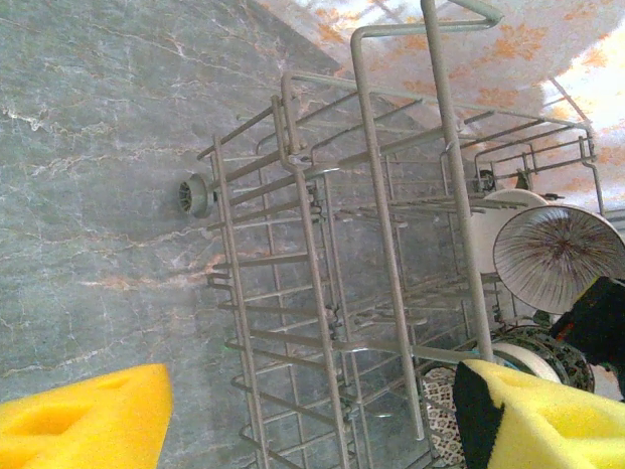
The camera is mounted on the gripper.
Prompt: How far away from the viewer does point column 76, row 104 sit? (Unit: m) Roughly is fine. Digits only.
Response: 0.29

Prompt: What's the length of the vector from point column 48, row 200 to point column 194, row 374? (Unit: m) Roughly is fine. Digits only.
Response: 0.17

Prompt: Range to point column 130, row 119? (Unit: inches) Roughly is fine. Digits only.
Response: 12

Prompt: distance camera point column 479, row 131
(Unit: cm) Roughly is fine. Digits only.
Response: 57

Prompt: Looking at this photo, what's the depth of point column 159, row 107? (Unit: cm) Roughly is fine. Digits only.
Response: 33

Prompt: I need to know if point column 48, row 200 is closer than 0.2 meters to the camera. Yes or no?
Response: No

